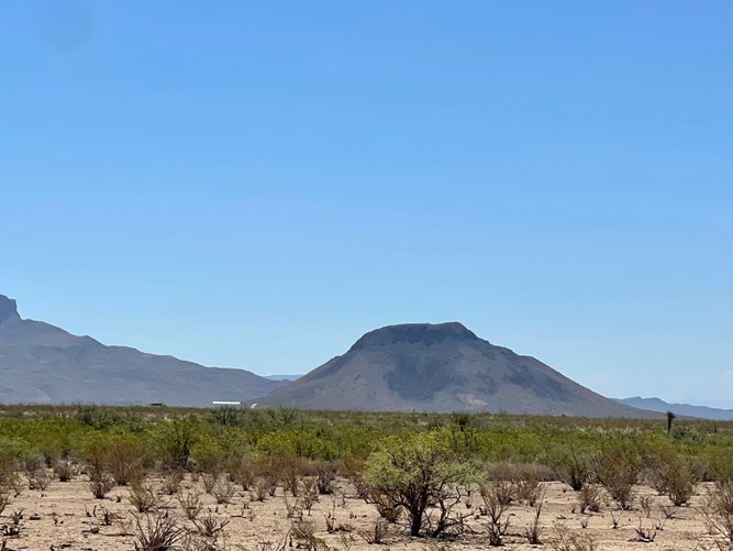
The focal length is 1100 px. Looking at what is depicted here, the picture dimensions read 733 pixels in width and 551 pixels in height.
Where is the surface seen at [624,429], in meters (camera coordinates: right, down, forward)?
(17.49, 10.43, 74.62)

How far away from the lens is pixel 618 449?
29.3 m

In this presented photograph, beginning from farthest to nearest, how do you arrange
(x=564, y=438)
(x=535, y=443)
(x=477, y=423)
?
(x=477, y=423), (x=564, y=438), (x=535, y=443)

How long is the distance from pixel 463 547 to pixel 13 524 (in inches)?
275

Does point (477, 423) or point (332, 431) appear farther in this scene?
point (477, 423)

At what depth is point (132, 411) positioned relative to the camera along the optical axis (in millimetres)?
77874

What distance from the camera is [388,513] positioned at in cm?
1834

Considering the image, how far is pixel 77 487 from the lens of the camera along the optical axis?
2510 cm

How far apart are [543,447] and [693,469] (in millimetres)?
6089

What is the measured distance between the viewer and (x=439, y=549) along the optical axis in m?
15.0

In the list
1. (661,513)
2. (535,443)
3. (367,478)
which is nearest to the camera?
(367,478)

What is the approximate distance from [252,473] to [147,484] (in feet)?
7.95

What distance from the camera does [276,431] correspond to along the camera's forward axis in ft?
131

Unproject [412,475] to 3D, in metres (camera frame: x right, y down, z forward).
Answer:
(0.75, 3.25, 17.93)

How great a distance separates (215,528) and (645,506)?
7.90m

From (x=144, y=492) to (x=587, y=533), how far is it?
26.8ft

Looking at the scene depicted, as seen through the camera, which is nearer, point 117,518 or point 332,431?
point 117,518

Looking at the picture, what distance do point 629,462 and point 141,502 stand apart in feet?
37.9

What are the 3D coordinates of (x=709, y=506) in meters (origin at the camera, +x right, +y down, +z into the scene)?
(6.63, 4.46, 21.34)

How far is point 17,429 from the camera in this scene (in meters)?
39.9

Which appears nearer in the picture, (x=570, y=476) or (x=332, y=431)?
(x=570, y=476)

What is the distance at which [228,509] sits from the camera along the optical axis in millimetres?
20719

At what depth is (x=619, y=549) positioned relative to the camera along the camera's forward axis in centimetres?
1608
